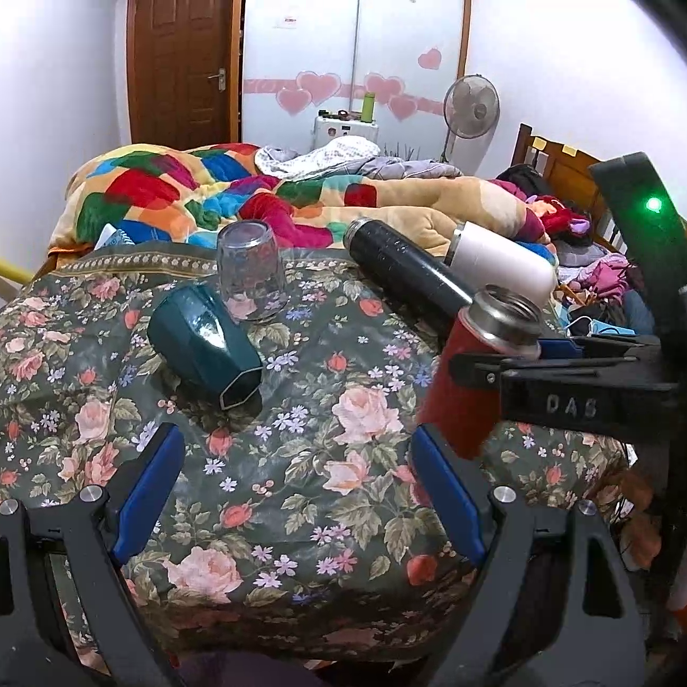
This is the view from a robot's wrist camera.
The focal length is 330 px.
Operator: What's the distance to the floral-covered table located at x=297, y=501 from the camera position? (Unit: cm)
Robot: Close to 20.4 cm.
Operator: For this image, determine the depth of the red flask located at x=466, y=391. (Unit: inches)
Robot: It's about 6.4 in away.
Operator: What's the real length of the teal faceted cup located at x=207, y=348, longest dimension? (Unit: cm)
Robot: Approximately 11.3 cm.
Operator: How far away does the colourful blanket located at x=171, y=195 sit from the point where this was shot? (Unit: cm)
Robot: It's roughly 64.7 cm from the lens.
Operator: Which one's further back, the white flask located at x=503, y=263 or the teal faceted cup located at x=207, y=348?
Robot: That's the white flask.
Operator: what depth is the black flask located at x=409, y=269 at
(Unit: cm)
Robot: It's roughly 31.5 cm from the lens.
